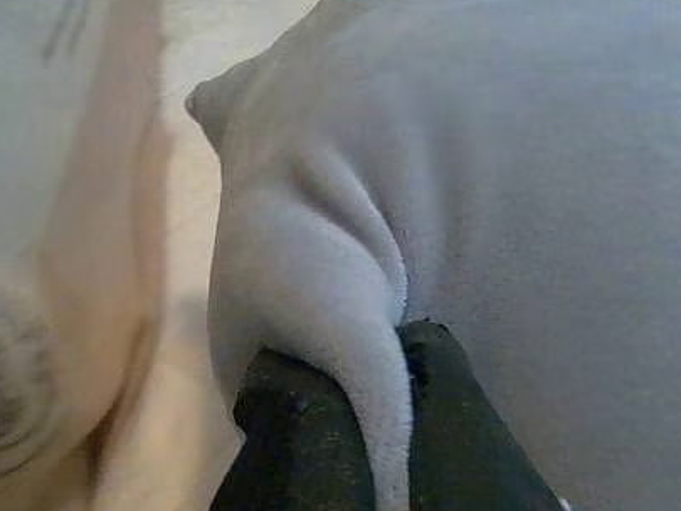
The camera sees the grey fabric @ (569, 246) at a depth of 4.2 inches.
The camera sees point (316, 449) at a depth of 2.6 inches.
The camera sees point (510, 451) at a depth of 2.6 inches.
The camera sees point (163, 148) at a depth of 23.6 inches.
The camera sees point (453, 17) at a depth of 5.6 inches.
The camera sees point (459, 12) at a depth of 5.7 inches.
